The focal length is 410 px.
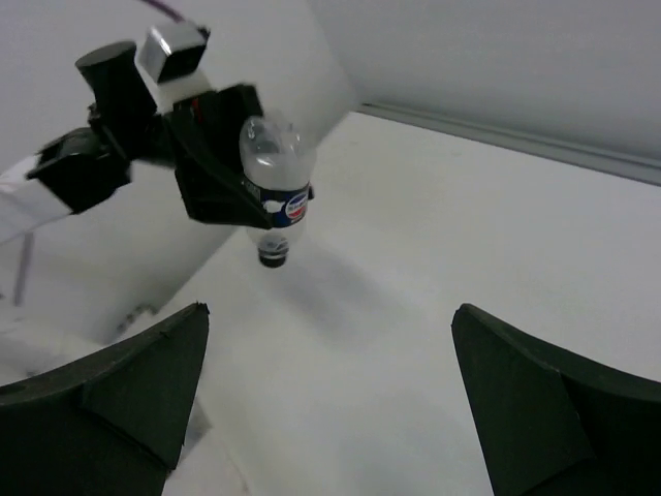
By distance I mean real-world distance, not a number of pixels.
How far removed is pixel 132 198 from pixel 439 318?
710 mm

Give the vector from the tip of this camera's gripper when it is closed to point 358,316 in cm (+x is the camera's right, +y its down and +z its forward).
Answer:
(3.6, 8.1, 51.0)

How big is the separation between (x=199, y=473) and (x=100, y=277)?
1.717ft

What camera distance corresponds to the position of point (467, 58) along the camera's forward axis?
0.721 meters

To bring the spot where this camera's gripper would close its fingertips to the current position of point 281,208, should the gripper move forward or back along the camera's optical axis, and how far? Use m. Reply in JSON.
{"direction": "forward", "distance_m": 0.211}

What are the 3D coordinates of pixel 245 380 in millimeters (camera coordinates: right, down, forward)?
(-158, 218, 692)

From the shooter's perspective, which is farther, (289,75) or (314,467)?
(289,75)

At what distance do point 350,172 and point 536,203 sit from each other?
39.0cm

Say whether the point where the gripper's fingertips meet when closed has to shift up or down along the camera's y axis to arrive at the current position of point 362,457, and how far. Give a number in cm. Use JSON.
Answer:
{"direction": "down", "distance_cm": 24.7}

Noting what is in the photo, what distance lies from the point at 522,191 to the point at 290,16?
2.258 ft

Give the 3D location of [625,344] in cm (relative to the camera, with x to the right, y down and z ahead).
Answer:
(33.4, 10.6, 46.6)

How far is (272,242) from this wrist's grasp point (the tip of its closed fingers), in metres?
0.250

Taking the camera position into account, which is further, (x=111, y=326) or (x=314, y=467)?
(x=111, y=326)

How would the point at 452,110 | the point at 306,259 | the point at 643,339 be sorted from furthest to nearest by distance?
1. the point at 452,110
2. the point at 306,259
3. the point at 643,339

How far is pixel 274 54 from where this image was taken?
0.969 m

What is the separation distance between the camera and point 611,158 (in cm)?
61.9

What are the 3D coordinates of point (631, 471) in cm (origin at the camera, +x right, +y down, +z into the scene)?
(4.5, 3.3, 6.2)

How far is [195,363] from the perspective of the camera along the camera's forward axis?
0.134m

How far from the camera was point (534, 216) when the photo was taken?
61.6 centimetres

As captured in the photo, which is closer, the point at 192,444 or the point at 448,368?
the point at 448,368

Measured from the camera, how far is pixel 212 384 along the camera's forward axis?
720 millimetres

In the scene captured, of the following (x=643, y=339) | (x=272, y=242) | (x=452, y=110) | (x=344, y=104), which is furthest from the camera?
(x=344, y=104)

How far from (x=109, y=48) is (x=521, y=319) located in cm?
56.8

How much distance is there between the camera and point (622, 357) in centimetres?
46.1

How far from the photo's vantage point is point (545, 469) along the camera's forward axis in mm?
84

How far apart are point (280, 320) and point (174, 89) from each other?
46.8 cm

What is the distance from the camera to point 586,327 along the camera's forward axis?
49.6 cm
